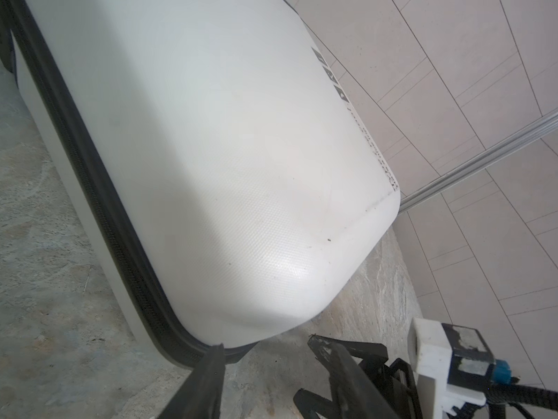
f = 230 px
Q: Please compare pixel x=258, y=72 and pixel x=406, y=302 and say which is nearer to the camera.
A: Pixel x=258, y=72
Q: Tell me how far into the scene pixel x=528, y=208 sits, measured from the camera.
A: 25.4 inches
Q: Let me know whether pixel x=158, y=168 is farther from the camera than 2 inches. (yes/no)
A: Yes
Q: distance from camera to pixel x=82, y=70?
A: 5.1 inches
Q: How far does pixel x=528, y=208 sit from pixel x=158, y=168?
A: 35.8 inches
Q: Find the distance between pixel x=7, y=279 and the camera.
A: 7.4 inches
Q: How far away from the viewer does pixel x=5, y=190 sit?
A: 8.5 inches
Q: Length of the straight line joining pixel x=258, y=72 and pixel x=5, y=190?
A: 10.0 inches
